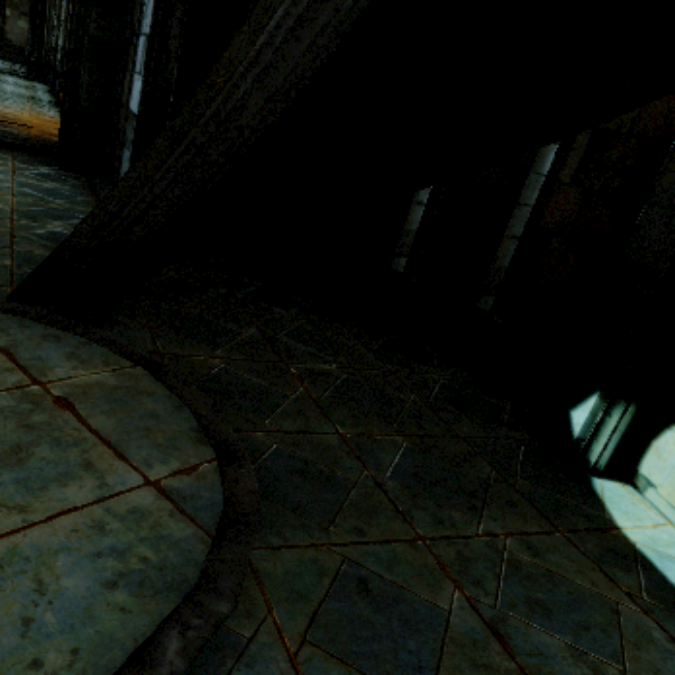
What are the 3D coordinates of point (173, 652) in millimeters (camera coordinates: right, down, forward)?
(-556, 1058, 1968)

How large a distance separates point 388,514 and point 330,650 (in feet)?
3.28

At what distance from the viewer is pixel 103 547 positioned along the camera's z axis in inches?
91.5

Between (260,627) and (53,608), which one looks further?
(260,627)

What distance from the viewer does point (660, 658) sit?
110 inches

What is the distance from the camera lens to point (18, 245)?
17.2ft

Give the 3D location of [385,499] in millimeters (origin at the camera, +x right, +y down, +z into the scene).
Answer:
(229, 864, 3285)

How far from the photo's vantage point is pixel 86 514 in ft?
8.07

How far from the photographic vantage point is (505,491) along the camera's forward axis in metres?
3.77

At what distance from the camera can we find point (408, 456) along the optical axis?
380 cm

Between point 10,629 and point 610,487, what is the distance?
3.68 meters

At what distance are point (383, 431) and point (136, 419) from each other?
1578 millimetres

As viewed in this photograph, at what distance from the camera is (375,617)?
246 centimetres

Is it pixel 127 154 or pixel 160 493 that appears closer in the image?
pixel 160 493

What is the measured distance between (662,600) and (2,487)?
3178 mm

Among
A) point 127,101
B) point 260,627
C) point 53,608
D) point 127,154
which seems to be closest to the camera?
point 53,608

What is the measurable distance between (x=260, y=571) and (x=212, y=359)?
2005mm

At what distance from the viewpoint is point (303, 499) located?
306cm

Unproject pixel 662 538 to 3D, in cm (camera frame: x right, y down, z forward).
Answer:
(186, 119, 382)

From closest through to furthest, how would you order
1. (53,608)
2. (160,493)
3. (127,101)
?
1. (53,608)
2. (160,493)
3. (127,101)

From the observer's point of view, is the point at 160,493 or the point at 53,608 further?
the point at 160,493

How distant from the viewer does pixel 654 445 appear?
4.27m

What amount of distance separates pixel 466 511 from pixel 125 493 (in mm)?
1829
